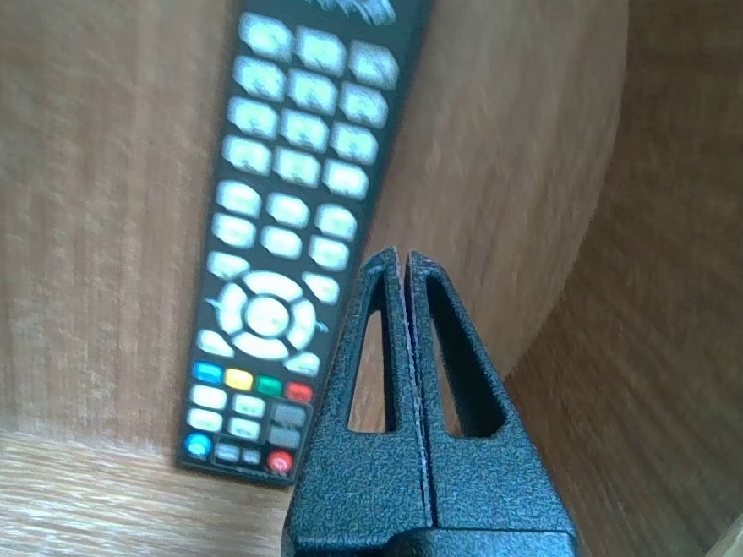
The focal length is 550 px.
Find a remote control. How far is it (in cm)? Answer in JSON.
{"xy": [331, 25], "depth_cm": 14.1}
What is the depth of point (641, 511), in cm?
12.4
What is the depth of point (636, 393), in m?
0.140
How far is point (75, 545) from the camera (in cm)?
18.9
